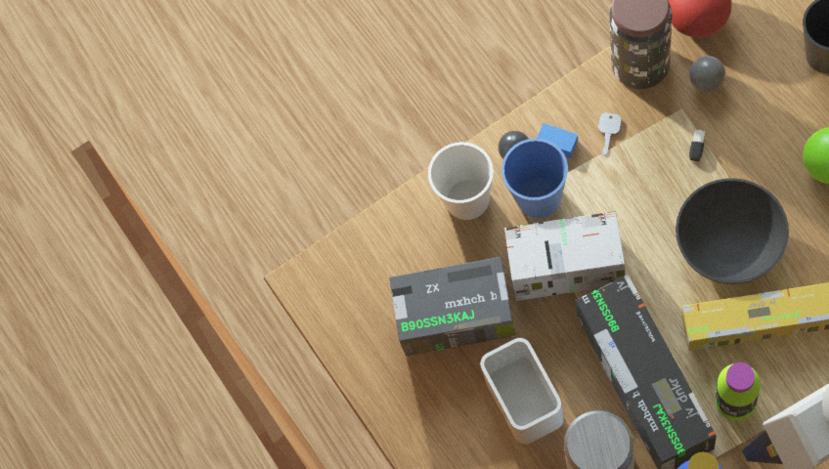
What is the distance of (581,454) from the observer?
1958 mm

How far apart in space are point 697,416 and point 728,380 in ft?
0.19

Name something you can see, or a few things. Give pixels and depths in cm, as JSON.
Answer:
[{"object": "key", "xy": [609, 127], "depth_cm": 219.3}, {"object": "bin", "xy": [522, 391], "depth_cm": 209.9}]

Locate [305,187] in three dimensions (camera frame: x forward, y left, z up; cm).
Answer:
(287.8, 17.0, 7.4)

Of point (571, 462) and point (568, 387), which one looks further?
point (568, 387)

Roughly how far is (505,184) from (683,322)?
0.26 metres

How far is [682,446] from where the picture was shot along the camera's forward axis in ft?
6.53

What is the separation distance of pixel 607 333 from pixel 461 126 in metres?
0.90

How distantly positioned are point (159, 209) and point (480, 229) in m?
0.86

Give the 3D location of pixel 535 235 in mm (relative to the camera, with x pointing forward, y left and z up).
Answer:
(2082, -136, -2)

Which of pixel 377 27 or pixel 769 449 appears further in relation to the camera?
pixel 377 27

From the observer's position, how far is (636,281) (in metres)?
2.13

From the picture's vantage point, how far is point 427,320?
207.9 cm

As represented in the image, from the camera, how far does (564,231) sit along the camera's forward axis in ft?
6.82

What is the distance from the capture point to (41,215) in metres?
2.91

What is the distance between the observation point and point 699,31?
2182 mm

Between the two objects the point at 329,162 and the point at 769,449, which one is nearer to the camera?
the point at 769,449

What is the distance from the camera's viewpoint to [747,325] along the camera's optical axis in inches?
80.90
